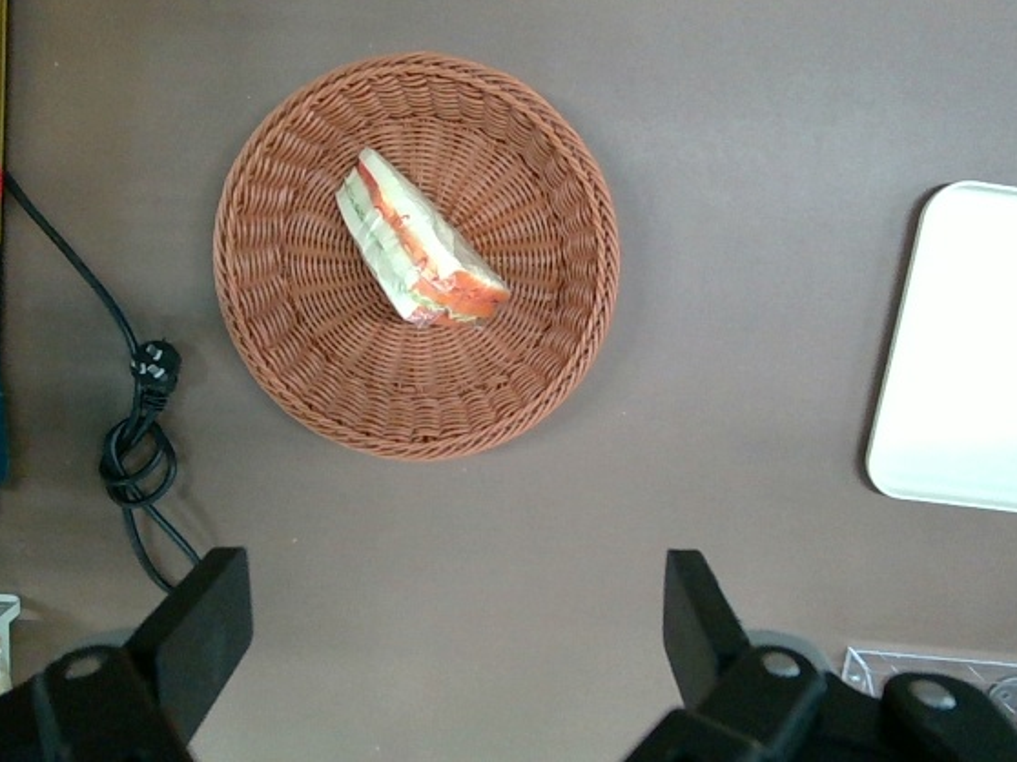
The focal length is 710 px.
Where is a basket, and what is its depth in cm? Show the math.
Pixel: (281, 345)
Edge pixels: (416, 55), (416, 460)
Size in the image = 460 - 55 = 405 px
True size ≈ 29.2 cm
Depth = focal length * true size / size in the image = 710 * 29.2 / 405 = 51.2 cm
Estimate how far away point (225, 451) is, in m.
0.59
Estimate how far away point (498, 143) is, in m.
0.54
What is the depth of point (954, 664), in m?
0.63
